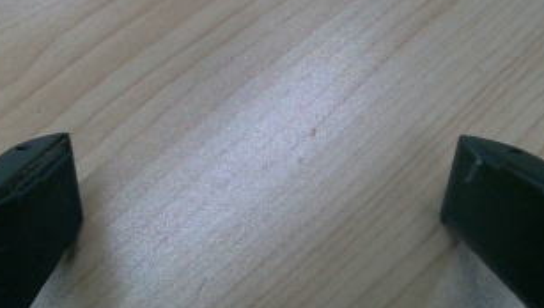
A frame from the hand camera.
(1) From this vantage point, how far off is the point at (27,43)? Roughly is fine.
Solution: 11 centimetres
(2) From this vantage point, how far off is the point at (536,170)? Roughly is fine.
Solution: 7 centimetres
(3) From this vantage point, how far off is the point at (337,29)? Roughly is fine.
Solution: 12 centimetres
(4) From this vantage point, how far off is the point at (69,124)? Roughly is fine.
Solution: 10 centimetres
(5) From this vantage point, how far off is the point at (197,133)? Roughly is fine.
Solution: 11 centimetres
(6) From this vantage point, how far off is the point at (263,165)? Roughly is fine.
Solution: 10 centimetres
